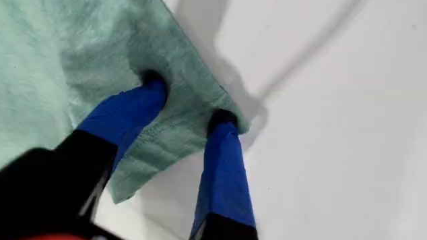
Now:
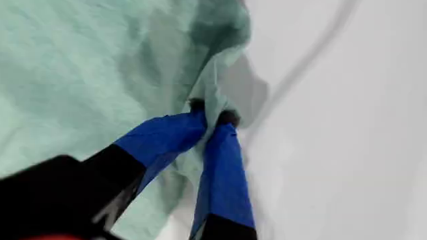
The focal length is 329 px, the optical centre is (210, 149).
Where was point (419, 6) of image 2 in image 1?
out of view
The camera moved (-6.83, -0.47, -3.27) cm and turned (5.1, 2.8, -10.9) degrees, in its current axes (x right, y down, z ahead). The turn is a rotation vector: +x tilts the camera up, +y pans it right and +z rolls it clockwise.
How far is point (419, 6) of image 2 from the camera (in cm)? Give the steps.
Same point in image 1: out of view, so can't triangulate
Depth ≈ 16.7 cm
